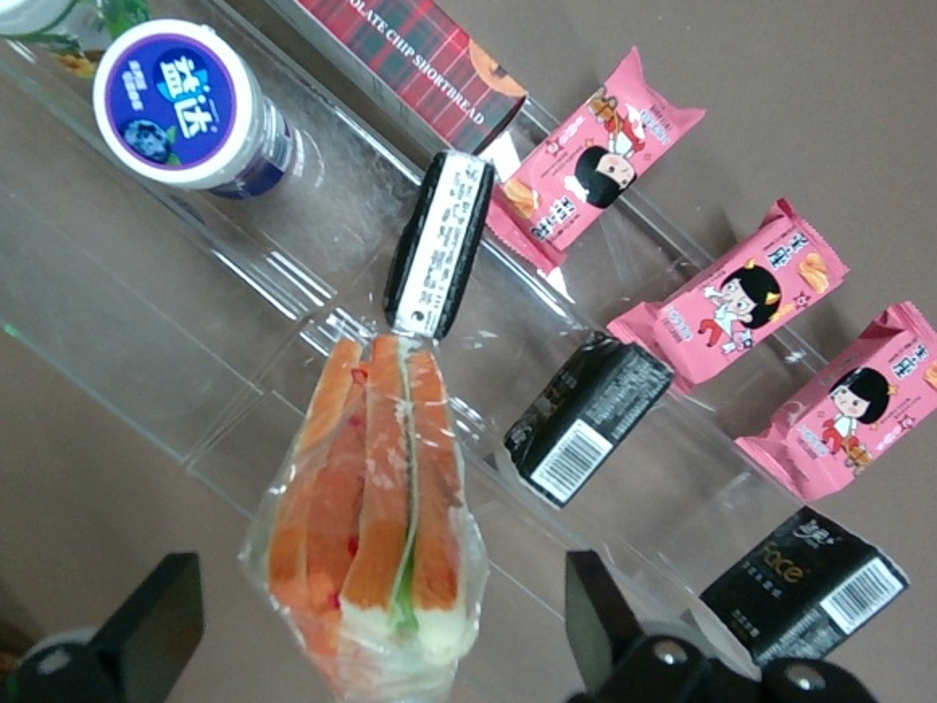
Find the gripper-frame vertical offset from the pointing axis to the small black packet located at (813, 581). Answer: down 6.6 cm
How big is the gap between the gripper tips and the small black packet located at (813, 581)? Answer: 22.1 cm
